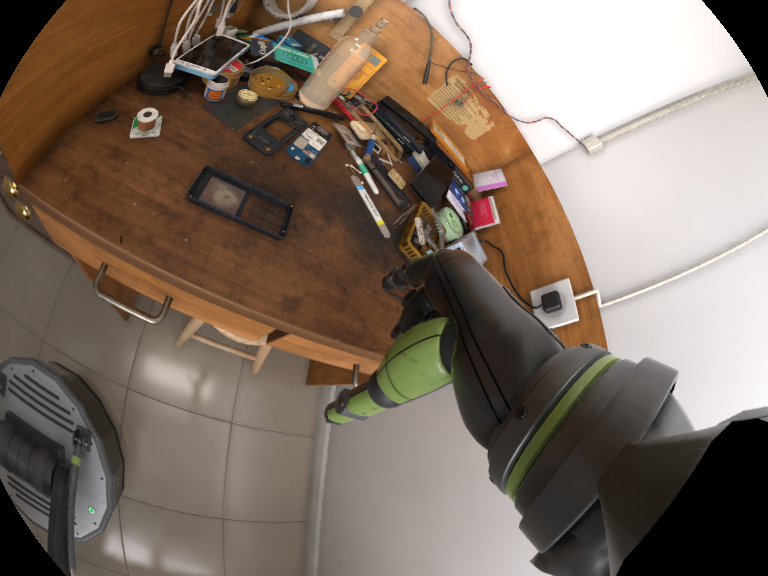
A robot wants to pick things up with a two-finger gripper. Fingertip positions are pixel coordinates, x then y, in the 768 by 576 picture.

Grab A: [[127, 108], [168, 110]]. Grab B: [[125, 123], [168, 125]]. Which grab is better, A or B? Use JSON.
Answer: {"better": "B", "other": "misses"}

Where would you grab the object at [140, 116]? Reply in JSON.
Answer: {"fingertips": [[128, 126], [164, 122]]}

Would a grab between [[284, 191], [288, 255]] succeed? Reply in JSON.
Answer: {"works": false, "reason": "off_balance"}

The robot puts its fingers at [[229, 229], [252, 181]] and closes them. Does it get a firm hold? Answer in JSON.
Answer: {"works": true}

